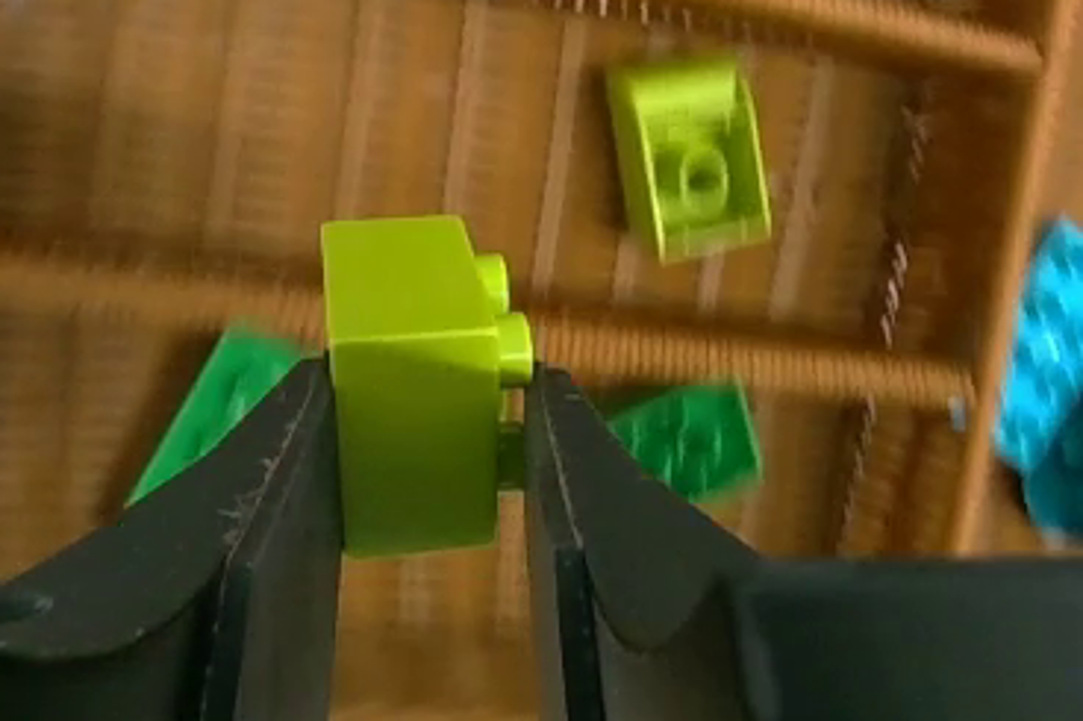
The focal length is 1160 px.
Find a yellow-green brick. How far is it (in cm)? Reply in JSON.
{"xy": [413, 328], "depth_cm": 13.4}
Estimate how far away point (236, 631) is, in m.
0.080
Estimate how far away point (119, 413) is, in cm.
28.7
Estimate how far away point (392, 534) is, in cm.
14.2
